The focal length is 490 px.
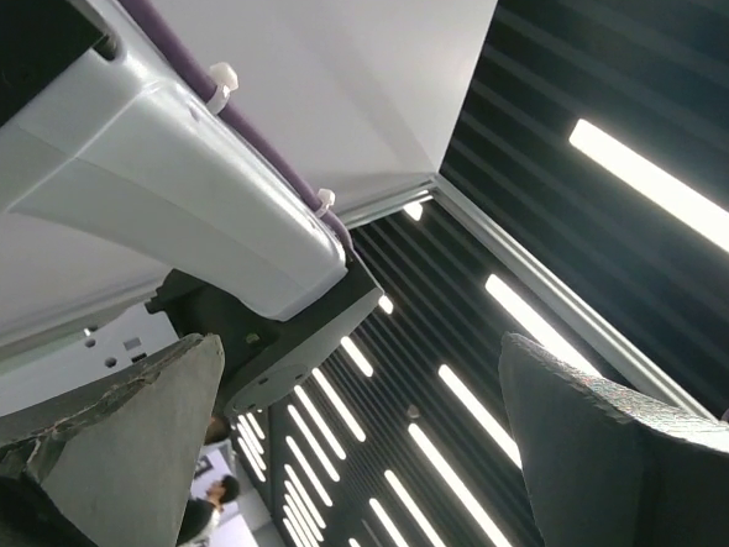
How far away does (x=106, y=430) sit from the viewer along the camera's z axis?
3.29 inches

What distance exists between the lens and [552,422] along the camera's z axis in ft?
0.344

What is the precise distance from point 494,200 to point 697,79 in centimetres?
99.9

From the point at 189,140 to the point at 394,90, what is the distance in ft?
1.926

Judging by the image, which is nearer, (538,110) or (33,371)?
(33,371)

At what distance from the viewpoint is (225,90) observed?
0.522ft

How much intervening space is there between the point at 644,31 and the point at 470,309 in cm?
164.6

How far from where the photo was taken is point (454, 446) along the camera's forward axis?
128.04 inches

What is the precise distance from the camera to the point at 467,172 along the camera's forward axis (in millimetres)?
2397

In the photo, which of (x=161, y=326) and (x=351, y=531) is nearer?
(x=161, y=326)

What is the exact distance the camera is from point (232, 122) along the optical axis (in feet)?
0.564

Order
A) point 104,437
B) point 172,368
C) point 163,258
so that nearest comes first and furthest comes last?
point 104,437
point 172,368
point 163,258

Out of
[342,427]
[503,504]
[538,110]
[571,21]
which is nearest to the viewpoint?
[571,21]

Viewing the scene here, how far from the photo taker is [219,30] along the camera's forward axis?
0.471m

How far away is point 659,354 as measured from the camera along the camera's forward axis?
6.081 ft

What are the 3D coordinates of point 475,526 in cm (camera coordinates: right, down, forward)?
(78.2, 179.2, 338.5)

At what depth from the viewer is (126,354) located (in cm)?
25.9

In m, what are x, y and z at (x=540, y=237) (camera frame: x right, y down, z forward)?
(0.774, -0.157, 2.144)

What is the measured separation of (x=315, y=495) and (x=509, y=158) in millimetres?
3514

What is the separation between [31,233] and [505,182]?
1.982 metres

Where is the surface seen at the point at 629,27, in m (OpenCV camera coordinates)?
(0.810, -0.752, 1.496)

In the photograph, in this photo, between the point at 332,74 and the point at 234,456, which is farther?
the point at 234,456

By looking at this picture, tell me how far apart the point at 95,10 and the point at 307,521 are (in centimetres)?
484.3
